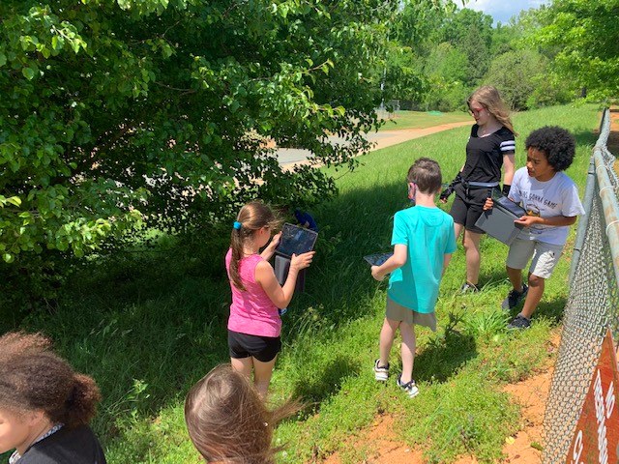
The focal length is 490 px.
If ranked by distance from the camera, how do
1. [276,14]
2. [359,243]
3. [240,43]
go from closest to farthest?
1. [276,14]
2. [240,43]
3. [359,243]

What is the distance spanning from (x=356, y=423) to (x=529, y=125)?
14.6m

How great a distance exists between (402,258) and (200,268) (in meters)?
3.54

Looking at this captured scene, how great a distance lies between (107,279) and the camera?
586 cm

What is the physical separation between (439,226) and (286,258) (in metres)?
0.97

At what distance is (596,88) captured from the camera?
11.9m

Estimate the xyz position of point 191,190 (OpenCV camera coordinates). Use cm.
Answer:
(-122, -43, 510)

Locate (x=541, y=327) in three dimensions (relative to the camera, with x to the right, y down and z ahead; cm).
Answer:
(178, 73, 377)

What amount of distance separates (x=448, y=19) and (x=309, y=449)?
173 inches

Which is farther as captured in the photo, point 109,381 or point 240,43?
point 240,43

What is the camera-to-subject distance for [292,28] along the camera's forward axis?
414 centimetres

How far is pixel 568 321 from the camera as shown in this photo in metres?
3.18

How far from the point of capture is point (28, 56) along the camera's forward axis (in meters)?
3.13

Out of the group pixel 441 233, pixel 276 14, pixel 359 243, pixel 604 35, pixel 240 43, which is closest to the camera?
pixel 441 233

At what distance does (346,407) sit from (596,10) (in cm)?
1167

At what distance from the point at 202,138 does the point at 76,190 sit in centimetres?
105

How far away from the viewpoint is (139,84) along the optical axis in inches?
130

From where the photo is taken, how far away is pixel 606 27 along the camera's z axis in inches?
422

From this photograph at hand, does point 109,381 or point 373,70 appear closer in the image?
point 109,381

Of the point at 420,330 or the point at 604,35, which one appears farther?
the point at 604,35

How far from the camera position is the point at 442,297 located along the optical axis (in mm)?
4523

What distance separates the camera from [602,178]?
2.48 meters

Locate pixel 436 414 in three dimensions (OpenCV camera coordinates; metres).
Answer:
(0.78, 1.12, 3.00)
